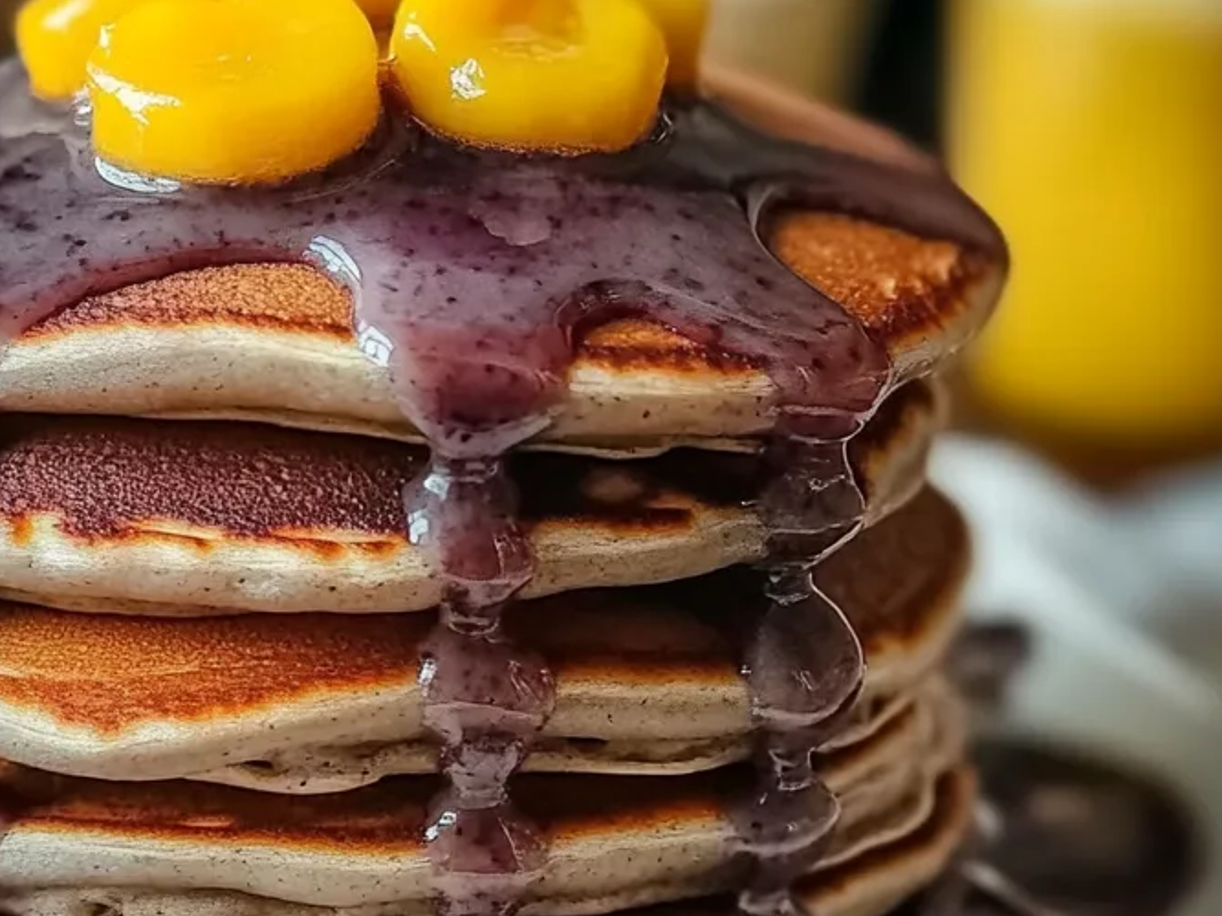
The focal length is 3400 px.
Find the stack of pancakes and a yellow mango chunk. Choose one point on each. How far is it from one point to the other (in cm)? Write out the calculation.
Stack of pancakes: pixel (305, 638), depth ≈ 31.7 cm
Yellow mango chunk: pixel (235, 83), depth ≈ 31.5 cm
Difference across the image ≈ 5.2 cm
Depth difference = 31.7 − 31.5 = 0.2 cm
Total distance = √(difference across the image² + depth difference²) = √(5.2² + 0.2²) = 5.2 cm
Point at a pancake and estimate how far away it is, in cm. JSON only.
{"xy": [310, 310], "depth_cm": 30.9}
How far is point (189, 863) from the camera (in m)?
0.318
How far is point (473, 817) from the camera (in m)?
0.316
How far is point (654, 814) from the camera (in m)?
0.324
